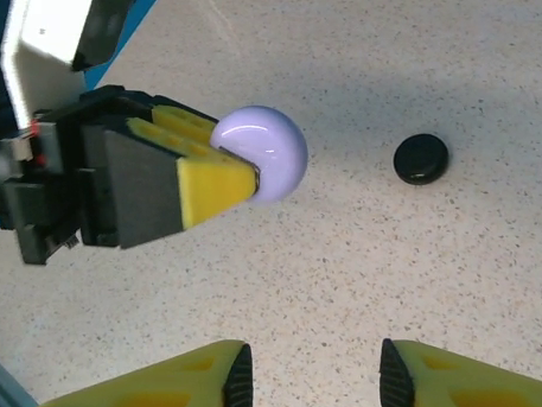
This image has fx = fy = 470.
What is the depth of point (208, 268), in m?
0.476
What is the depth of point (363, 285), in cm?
39.6
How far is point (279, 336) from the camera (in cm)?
40.6
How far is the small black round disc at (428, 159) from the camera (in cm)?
41.7
